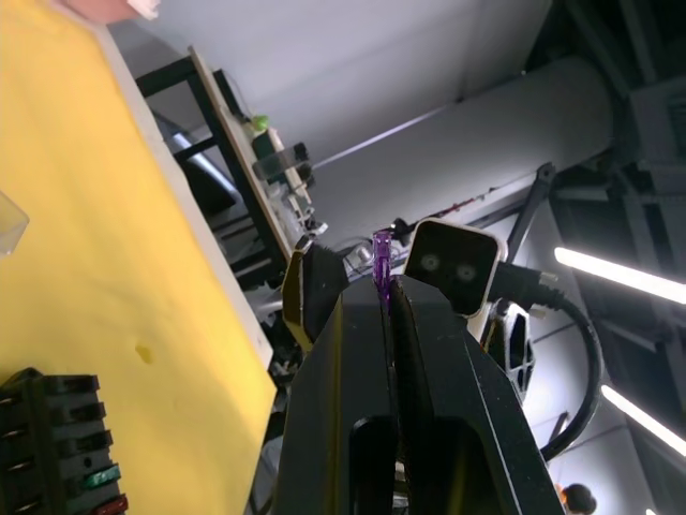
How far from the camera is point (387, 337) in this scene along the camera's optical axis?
7.1 cm

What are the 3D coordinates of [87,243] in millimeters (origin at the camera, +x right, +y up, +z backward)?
(-194, 9, -319)

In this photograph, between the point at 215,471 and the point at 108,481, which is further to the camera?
the point at 215,471

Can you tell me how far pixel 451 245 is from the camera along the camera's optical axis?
21.0 cm

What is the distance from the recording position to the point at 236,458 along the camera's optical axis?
1.313 feet

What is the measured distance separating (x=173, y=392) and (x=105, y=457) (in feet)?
0.48

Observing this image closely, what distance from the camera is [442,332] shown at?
72mm

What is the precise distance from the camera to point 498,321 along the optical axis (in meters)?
0.20

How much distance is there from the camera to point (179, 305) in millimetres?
430

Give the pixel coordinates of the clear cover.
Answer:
[10,223]

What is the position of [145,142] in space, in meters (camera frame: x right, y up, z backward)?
(-0.257, 0.147, -0.549)

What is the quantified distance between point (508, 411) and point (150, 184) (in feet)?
1.72

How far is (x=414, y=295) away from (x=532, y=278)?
0.14 m

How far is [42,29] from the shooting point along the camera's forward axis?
1.331ft

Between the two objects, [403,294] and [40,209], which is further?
[40,209]

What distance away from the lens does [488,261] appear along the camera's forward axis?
0.20 m

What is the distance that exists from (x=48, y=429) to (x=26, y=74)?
0.996 ft

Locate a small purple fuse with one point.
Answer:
(381, 258)
